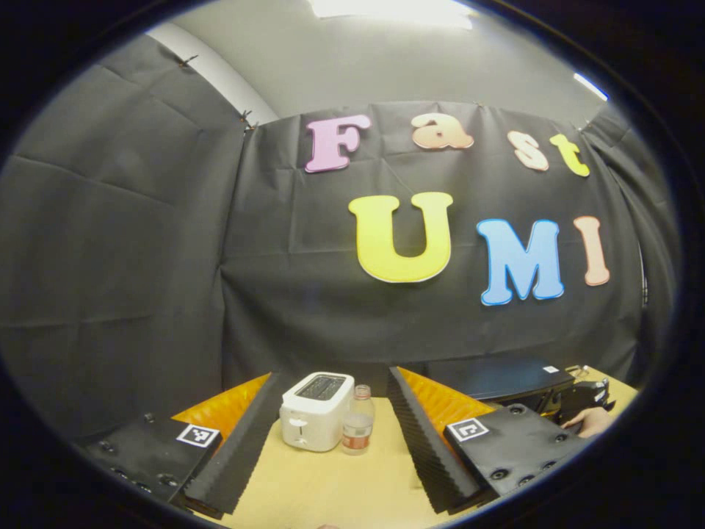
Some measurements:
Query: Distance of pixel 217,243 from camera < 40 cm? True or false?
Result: false
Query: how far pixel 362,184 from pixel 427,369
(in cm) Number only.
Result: 77.3
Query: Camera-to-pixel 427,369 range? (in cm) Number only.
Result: 68.4
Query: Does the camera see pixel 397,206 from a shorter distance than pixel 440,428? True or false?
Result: false
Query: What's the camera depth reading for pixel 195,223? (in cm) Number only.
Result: 69.0
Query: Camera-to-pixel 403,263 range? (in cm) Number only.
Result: 73.1
